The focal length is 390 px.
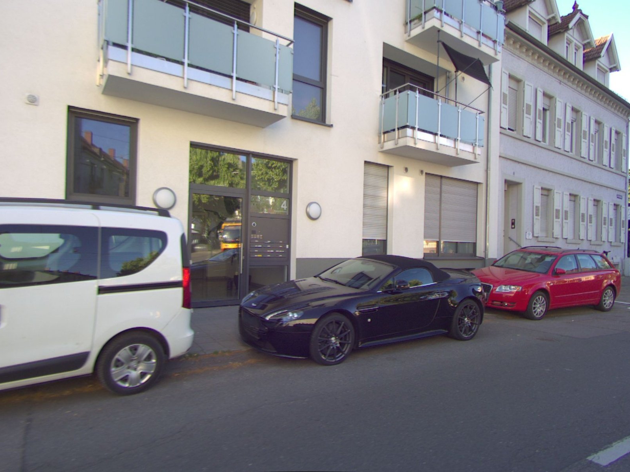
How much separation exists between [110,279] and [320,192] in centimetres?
594

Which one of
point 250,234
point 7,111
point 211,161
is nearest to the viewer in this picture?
point 7,111

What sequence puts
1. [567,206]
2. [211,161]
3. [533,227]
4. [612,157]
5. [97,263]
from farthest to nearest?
[612,157] → [567,206] → [533,227] → [211,161] → [97,263]

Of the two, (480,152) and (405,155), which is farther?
(480,152)

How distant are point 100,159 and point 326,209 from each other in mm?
6485

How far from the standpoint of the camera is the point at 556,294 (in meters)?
8.75

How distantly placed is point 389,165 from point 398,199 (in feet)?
2.98

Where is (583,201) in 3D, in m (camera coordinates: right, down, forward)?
(12.91, -1.57, 18.81)

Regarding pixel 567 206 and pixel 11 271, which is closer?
pixel 11 271

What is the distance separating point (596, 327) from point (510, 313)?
1.64 m

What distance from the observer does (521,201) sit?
14547mm

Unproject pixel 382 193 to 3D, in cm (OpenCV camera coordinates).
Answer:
(184, -110, 1054)

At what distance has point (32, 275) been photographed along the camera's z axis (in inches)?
128

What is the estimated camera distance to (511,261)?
9180 millimetres

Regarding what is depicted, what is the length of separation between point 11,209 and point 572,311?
991 centimetres

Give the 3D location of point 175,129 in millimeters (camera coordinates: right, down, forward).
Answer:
(-2571, -1891, 7128)

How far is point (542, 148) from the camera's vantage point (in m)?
15.5

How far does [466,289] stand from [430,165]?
224 inches

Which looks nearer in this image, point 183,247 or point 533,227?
point 183,247

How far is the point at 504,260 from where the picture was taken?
9.29 m

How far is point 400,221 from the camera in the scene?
10.6m

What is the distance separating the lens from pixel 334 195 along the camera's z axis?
9318mm

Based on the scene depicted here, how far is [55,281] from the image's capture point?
3.35 metres
